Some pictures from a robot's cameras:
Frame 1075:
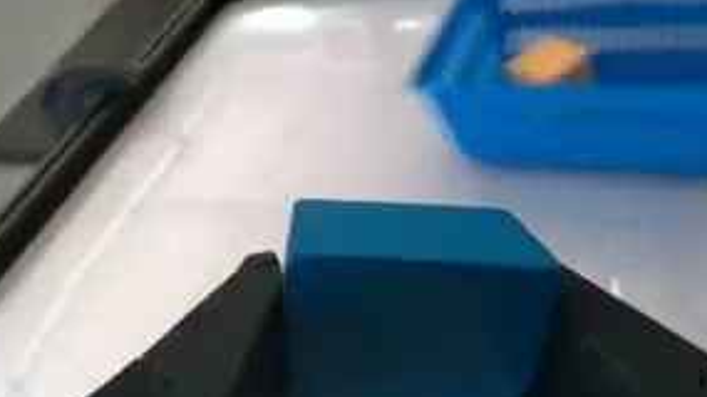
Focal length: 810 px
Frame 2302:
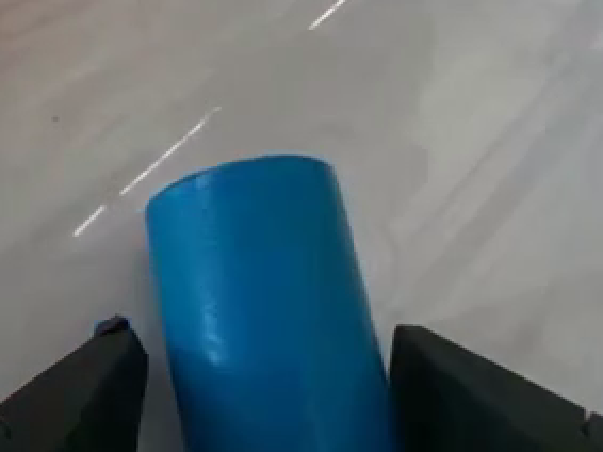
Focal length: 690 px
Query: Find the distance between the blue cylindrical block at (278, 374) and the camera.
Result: around 91 mm
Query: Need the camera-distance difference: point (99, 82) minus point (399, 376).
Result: around 21 mm
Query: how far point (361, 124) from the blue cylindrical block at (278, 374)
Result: around 68 mm
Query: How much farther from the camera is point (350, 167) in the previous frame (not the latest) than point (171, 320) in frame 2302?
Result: 342 mm
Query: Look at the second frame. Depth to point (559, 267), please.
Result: around 151 mm
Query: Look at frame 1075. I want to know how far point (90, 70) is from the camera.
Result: around 549 mm
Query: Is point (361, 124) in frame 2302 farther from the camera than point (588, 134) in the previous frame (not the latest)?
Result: no
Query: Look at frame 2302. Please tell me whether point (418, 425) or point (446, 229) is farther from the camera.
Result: point (446, 229)
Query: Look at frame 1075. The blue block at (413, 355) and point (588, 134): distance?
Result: around 286 mm
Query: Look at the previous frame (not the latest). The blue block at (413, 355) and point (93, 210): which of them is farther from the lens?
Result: point (93, 210)
